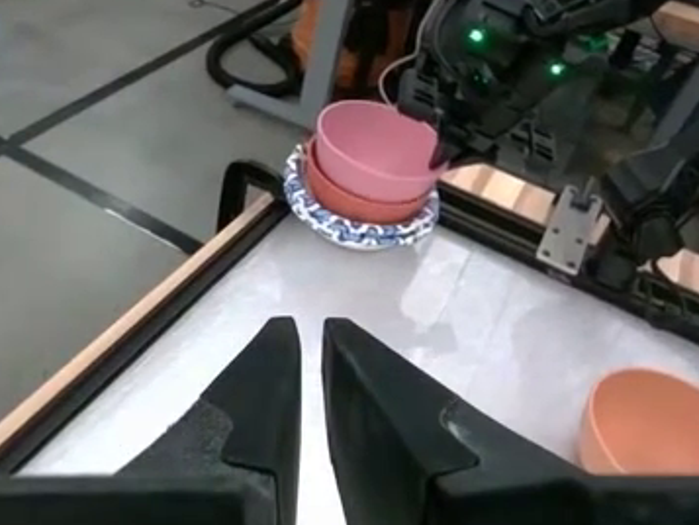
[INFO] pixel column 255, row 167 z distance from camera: 77.2cm.
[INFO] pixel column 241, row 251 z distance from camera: 72.5cm.
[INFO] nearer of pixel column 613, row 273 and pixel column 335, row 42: Pixel column 613, row 273.
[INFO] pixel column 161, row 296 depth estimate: 63.3cm.
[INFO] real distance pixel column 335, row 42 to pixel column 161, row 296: 185.9cm.
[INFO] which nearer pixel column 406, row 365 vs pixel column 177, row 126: Pixel column 406, row 365.
